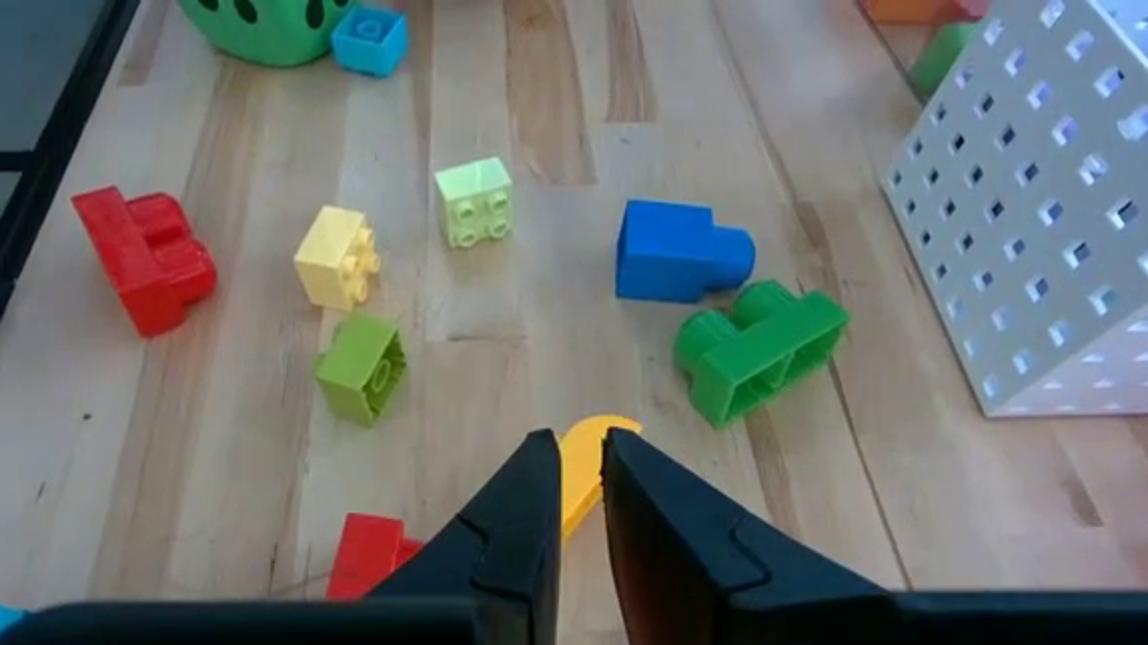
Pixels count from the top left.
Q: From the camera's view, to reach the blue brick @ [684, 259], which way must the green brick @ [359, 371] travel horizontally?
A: right
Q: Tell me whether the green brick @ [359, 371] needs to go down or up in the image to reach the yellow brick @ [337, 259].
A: up
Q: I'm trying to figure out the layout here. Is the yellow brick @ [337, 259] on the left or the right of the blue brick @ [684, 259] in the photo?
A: left
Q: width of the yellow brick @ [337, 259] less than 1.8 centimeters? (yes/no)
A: no
